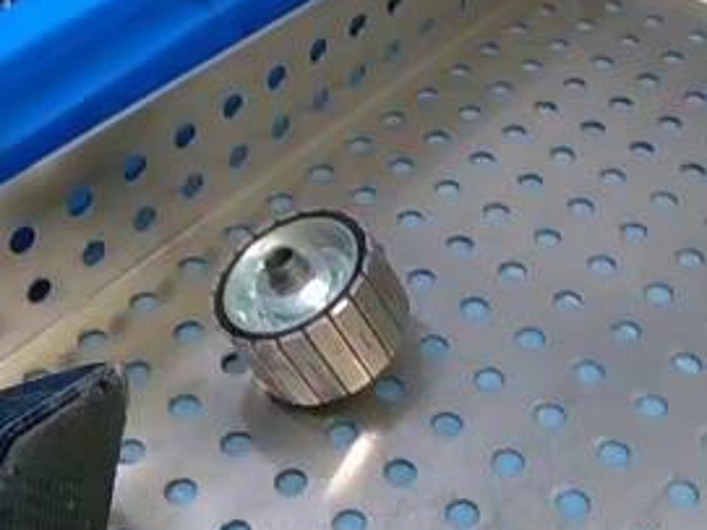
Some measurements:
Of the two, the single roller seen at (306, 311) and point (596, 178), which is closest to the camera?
single roller seen at (306, 311)
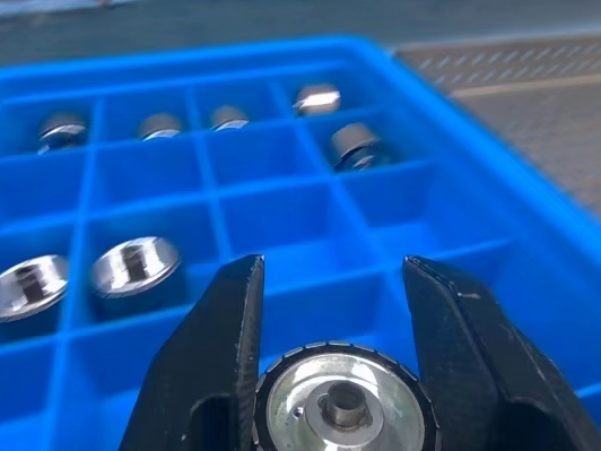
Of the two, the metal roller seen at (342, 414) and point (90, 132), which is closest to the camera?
metal roller seen at (342, 414)
